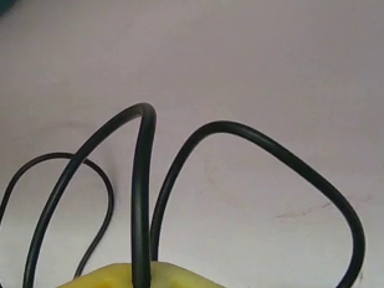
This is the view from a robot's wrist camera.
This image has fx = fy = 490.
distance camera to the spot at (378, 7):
24.7 cm
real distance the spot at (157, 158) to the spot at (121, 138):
2.5 cm
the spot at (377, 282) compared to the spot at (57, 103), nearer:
The spot at (377, 282)
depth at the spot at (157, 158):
26.8 cm
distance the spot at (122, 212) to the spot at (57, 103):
7.9 cm
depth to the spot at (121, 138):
27.6 cm
